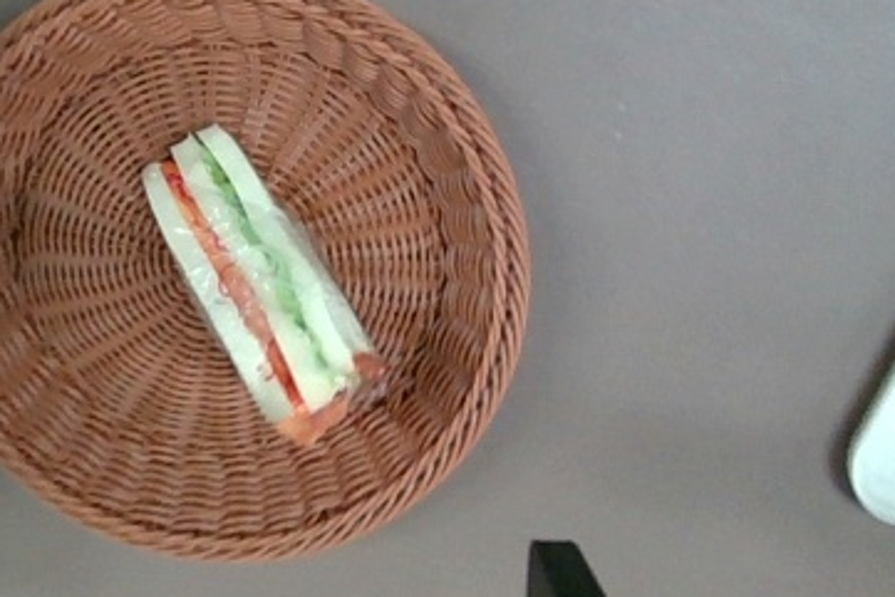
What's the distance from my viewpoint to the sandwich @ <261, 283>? around 40.2 cm
